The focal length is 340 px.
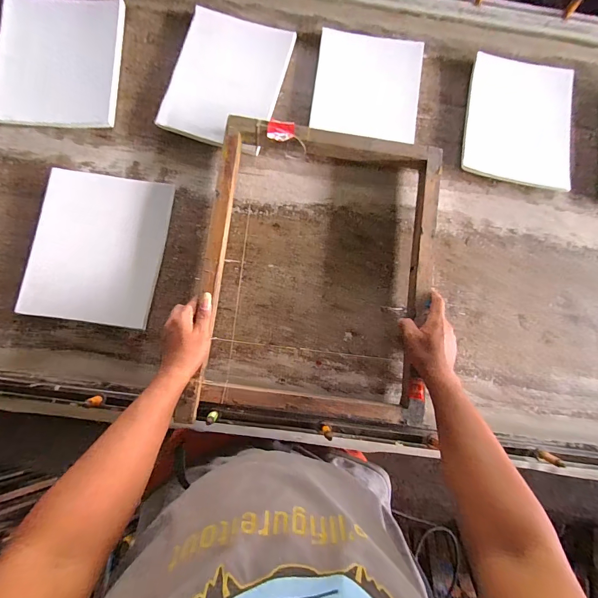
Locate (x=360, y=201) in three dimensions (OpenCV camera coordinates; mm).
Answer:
(119, -188, 650)

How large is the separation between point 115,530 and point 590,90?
109.7cm

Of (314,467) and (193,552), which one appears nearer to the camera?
(193,552)

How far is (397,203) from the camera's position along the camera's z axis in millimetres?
671

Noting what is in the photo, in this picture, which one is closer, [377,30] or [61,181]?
[61,181]

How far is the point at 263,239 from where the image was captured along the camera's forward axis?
2.071 feet

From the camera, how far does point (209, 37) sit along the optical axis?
659 mm

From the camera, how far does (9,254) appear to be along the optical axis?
602 mm

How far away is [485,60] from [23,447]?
5.717ft

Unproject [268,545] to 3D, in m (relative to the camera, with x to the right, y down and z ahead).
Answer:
(-0.028, 0.227, 0.312)

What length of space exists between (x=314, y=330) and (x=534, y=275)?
0.434 m

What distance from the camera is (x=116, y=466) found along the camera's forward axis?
0.389m

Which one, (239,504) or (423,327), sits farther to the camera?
(423,327)

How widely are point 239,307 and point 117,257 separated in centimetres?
23.8

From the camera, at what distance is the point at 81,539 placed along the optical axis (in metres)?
0.332

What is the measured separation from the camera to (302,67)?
2.229 ft

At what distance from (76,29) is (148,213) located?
38.4 centimetres

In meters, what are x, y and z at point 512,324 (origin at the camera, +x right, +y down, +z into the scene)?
(0.401, 0.048, 0.634)

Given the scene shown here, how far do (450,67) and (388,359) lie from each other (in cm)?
62.4

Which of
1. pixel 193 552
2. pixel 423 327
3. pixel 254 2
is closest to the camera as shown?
pixel 193 552

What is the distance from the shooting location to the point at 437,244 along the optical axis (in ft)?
2.151

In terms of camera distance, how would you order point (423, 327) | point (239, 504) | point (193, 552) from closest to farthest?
point (193, 552) → point (239, 504) → point (423, 327)

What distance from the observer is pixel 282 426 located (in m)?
0.580
